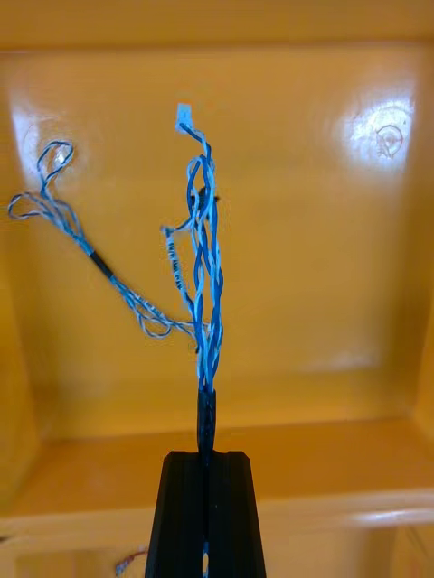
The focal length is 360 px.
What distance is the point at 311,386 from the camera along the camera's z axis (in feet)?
0.910

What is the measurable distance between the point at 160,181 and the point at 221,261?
65mm

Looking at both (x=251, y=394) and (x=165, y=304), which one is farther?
(x=251, y=394)

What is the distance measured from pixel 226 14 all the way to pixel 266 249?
13.6 centimetres

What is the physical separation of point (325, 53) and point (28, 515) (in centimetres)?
33.8

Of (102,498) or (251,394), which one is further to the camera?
(251,394)

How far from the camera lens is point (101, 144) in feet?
0.716

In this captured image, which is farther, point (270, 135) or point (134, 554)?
point (134, 554)

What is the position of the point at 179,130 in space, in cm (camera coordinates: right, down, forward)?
(-1.8, -9.7, 21.8)

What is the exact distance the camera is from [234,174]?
22.8 cm

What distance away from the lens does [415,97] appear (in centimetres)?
21.9

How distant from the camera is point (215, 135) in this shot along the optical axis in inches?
8.66

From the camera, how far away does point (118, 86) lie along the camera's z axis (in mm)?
209

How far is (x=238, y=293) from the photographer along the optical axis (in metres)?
0.251

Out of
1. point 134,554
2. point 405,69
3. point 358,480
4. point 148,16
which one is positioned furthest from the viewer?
point 134,554

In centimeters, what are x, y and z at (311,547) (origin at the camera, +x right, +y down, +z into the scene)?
(9.5, 24.2, 32.9)

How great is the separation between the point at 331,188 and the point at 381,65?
0.248ft

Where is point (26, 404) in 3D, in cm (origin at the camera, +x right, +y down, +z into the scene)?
(-13.6, 8.6, 26.3)

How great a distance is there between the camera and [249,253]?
0.243m

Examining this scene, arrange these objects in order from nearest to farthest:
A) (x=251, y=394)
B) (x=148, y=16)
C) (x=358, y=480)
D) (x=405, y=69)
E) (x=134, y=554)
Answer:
(x=148, y=16), (x=405, y=69), (x=358, y=480), (x=251, y=394), (x=134, y=554)

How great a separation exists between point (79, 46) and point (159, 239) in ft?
0.390

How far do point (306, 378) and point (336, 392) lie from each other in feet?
0.093

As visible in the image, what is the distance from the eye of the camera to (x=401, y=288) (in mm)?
256
